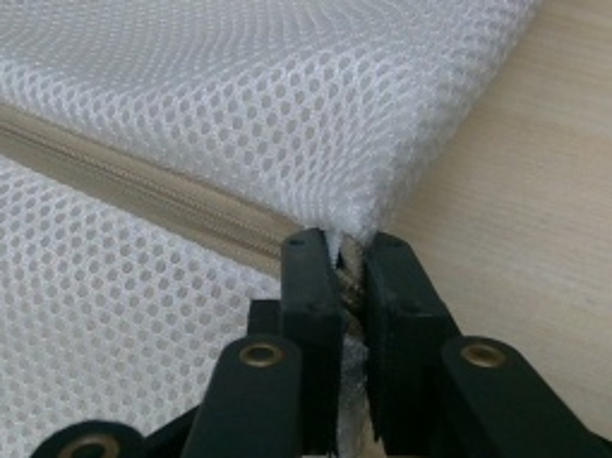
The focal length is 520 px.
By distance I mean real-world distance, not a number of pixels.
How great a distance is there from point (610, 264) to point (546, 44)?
0.080m

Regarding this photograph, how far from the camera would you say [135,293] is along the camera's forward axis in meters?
0.112

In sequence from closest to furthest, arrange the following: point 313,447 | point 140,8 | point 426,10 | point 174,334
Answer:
point 313,447 < point 174,334 < point 426,10 < point 140,8

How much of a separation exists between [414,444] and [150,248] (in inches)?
2.73

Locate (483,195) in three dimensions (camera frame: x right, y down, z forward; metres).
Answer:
(0.054, -0.010, 0.160)

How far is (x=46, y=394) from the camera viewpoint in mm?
113

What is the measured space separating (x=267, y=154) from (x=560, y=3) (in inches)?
5.41

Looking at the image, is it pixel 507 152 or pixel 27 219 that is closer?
pixel 27 219

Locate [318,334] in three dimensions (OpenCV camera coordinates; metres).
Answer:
(0.002, 0.015, 0.075)

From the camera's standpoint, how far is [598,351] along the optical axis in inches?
5.43

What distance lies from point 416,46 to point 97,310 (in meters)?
0.092

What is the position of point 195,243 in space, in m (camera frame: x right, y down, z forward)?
(-0.025, 0.003, 0.119)

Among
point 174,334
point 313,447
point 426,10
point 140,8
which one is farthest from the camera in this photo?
point 140,8

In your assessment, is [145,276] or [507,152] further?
[507,152]

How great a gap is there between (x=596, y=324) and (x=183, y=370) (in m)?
0.109

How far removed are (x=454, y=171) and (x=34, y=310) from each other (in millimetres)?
124

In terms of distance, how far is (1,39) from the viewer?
0.166 metres

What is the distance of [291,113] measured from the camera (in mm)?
110

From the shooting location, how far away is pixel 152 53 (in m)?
0.156

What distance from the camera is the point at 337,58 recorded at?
110 millimetres

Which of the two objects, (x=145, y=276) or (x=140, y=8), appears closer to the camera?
(x=145, y=276)

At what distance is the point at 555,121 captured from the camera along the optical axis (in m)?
0.167

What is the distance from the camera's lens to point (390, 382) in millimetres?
74
